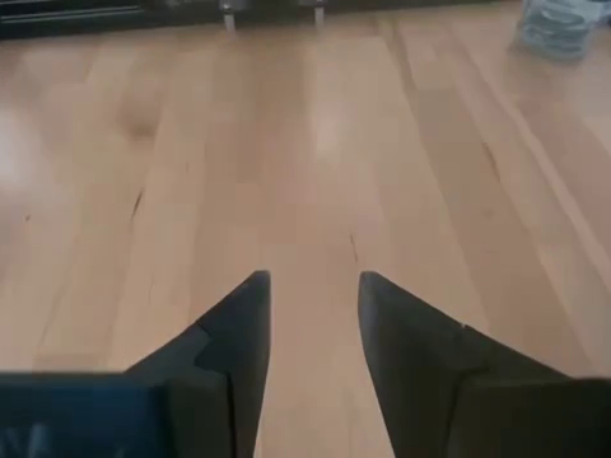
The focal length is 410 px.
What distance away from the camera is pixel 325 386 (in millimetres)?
238

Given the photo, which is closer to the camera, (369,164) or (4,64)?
(369,164)

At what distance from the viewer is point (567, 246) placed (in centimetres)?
29.7

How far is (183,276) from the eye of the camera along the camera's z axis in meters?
0.281

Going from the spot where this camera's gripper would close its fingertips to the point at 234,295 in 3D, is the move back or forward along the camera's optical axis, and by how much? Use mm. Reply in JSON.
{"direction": "back", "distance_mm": 21}

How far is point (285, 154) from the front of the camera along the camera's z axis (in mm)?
355

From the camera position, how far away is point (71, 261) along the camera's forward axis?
289mm

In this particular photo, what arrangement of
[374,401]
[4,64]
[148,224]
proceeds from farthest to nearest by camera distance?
[4,64], [148,224], [374,401]

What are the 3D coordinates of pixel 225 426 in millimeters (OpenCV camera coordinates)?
(-11, 28, 58)

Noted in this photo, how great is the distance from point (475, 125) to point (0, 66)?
52.2 centimetres

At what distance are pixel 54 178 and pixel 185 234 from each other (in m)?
0.141

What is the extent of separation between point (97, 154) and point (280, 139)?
6.51 inches

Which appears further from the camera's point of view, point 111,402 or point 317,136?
point 317,136

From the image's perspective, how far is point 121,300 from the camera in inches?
10.63

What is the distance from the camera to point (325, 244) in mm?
298

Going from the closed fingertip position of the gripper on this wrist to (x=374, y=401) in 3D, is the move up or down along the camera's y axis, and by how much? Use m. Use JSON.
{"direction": "down", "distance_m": 0.078}

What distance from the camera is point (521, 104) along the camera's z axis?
39.2 cm

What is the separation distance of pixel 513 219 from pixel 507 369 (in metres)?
0.277

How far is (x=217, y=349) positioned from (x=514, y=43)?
0.505 meters

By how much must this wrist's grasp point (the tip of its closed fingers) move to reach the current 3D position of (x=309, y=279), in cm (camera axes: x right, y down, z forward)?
(0.0, 1.6, 17.1)

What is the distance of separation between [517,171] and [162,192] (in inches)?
11.23

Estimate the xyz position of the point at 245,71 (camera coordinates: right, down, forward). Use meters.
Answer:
(-0.065, -0.167, 0.433)

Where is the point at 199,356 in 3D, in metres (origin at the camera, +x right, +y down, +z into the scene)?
(-0.016, 0.020, 0.063)

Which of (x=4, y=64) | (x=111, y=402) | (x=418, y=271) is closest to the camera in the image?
(x=111, y=402)

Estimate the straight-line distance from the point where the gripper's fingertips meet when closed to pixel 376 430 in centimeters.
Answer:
15.0

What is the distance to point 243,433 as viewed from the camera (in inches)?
2.99
